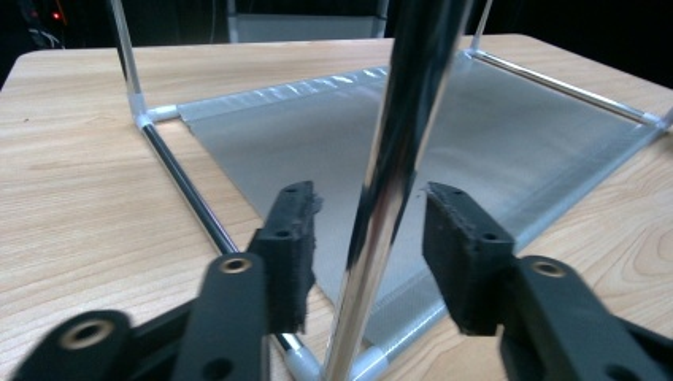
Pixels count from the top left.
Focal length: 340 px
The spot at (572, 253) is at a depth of 0.221 meters.
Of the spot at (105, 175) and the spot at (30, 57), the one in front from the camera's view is the spot at (105, 175).
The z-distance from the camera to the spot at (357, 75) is 0.414 meters.
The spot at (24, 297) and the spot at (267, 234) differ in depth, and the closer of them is the spot at (267, 234).
